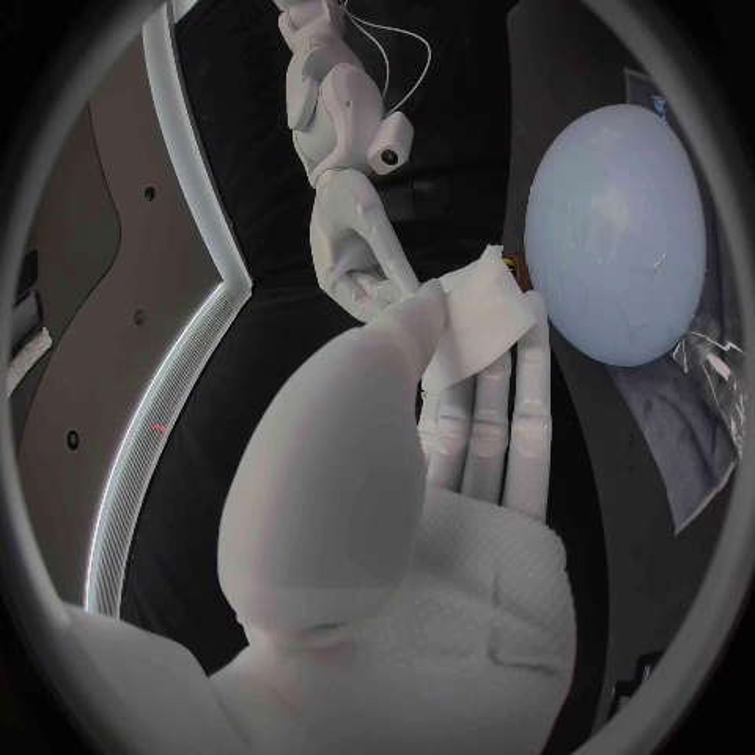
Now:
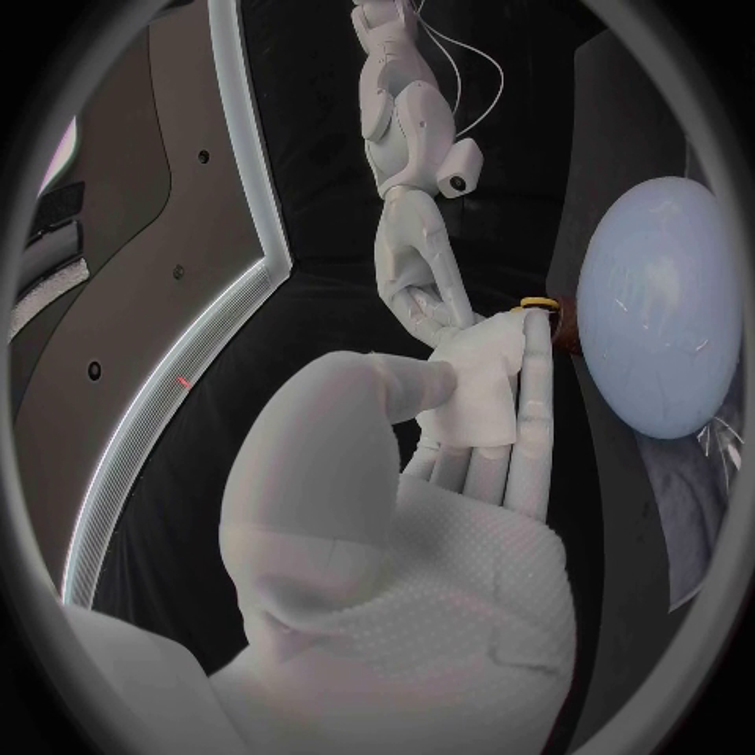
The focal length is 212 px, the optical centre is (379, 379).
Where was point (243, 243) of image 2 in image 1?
[199, 272]
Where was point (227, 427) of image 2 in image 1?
[210, 462]
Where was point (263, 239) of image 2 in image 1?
[219, 264]
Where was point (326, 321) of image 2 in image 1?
[292, 332]
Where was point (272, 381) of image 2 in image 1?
[248, 404]
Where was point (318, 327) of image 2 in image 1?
[285, 340]
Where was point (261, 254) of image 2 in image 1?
[219, 279]
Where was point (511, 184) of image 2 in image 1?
[458, 158]
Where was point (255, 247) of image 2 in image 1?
[212, 274]
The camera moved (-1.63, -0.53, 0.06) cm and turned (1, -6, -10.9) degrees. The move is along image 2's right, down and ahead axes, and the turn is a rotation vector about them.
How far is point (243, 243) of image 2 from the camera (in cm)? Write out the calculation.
In image 1: (199, 272)
Lens distortion: too large to triangulate
Estimated depth ~ 107.7 cm
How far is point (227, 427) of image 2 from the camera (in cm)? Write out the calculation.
In image 1: (210, 462)
Lens distortion: too large to triangulate
Estimated depth ~ 78.6 cm
